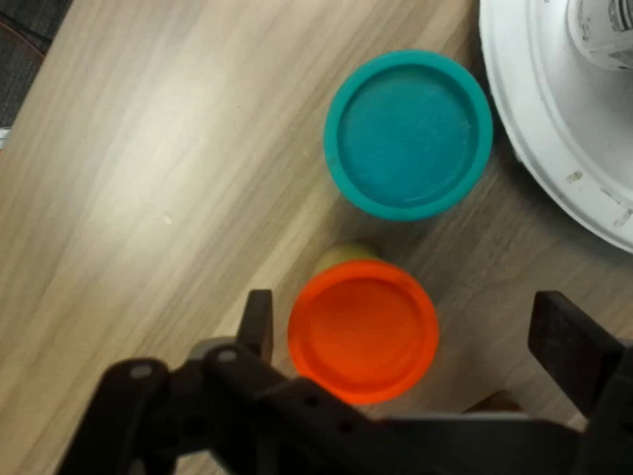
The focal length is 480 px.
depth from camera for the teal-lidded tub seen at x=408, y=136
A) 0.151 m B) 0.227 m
A
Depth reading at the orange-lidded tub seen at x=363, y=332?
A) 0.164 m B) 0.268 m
A
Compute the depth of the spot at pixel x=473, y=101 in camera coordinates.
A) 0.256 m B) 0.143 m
B
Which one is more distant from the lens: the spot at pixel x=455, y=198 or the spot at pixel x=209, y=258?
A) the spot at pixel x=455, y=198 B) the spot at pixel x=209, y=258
B
